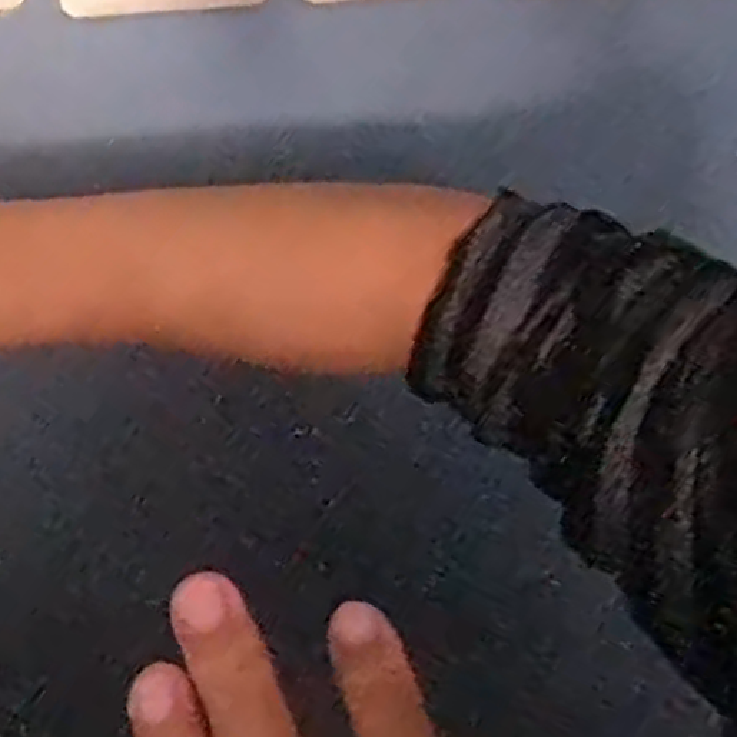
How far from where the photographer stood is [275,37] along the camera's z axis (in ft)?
1.29

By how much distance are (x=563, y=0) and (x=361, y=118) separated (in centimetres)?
10.5

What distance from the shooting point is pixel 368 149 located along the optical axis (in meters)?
0.45

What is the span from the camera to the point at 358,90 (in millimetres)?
433

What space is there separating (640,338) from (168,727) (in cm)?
19.4

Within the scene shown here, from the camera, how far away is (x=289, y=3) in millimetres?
385

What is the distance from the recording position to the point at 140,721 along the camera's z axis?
0.714ft

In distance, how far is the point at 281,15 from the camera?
1.268ft

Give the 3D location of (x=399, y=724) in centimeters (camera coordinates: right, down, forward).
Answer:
(0.6, 7.0, 21.5)

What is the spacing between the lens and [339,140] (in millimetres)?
444

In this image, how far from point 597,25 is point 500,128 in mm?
63

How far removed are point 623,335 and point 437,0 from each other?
0.17 metres

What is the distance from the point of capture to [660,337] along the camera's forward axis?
335 mm

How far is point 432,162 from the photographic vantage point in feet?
1.56

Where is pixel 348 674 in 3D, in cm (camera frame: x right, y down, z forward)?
(-0.4, 6.3, 22.5)

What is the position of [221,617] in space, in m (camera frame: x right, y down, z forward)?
(-0.031, 0.051, 0.219)
